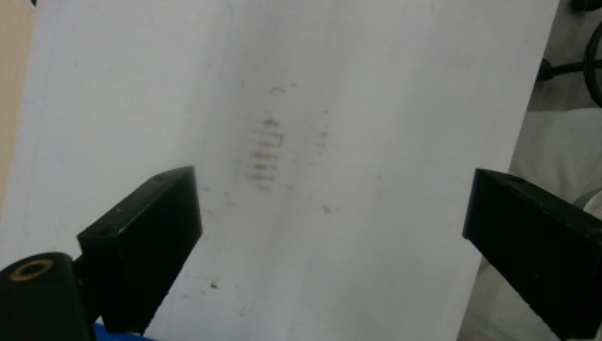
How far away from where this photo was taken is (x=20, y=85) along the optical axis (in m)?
0.32

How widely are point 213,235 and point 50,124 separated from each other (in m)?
0.21

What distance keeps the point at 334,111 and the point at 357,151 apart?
0.148 feet

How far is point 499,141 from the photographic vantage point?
0.29 m

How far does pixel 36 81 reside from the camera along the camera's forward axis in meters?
0.32

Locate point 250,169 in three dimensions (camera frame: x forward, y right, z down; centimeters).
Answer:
(31.0, -4.9, 0.0)

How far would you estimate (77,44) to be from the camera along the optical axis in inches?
12.36

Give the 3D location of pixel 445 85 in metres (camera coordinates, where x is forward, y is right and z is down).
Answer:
(0.295, 0.140, -0.081)

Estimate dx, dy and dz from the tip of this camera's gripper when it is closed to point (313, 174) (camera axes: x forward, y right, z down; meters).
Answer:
(0.194, 0.003, -0.003)

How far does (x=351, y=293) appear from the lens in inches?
12.24

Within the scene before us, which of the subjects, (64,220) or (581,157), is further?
(581,157)

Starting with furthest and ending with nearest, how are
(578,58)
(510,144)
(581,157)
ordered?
1. (578,58)
2. (581,157)
3. (510,144)

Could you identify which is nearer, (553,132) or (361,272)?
(361,272)

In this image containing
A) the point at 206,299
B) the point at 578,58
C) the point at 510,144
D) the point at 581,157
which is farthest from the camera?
the point at 578,58

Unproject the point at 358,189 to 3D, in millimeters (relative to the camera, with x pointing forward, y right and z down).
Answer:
(305, 58, 19)

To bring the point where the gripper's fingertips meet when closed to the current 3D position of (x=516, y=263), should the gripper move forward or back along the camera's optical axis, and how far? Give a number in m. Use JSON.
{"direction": "back", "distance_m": 0.035}

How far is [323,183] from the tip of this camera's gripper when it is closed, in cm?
19.5

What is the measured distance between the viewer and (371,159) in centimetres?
30.3

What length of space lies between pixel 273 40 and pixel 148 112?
14.7 centimetres

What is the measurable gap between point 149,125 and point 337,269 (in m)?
0.24

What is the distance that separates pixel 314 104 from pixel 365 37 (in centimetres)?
8.1

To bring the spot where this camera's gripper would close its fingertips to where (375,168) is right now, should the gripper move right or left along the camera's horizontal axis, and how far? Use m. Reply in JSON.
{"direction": "right", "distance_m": 0.064}

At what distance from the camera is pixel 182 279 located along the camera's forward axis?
1.051 feet

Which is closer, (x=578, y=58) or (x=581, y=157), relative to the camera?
(x=581, y=157)

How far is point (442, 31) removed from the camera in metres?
0.29

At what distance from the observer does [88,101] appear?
0.32 meters

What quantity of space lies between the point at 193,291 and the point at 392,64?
306 millimetres
